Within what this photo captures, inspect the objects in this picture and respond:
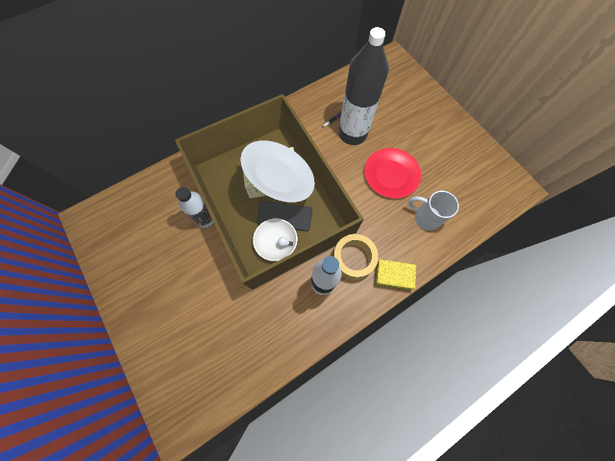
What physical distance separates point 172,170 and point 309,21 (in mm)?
687

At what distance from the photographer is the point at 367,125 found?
0.780 metres

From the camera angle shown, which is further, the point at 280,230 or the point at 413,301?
the point at 413,301

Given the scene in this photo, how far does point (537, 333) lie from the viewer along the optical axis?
17.45 inches

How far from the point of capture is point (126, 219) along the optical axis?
0.775m

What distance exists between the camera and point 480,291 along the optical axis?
0.858 m

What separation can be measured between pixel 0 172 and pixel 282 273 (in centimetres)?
121.2

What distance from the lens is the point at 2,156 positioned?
44.18 inches

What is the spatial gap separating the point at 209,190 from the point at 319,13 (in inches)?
28.37

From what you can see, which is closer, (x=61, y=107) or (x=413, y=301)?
(x=61, y=107)

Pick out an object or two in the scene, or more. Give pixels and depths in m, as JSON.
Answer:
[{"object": "mug", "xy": [439, 205], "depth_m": 0.760}, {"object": "plate", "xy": [392, 173], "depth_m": 0.821}, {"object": "bottle", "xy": [326, 278], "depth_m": 0.554}]

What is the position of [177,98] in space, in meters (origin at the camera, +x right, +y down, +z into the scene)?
(-0.423, -0.429, 0.940)

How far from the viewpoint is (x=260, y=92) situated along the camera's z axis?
3.690 ft

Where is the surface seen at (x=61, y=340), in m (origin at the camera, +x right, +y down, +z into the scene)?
(-0.466, 0.209, 0.549)

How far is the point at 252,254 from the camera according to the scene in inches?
29.31

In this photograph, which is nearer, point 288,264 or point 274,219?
point 288,264

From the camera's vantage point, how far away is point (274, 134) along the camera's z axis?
859 mm

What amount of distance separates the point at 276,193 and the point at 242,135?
0.854 feet
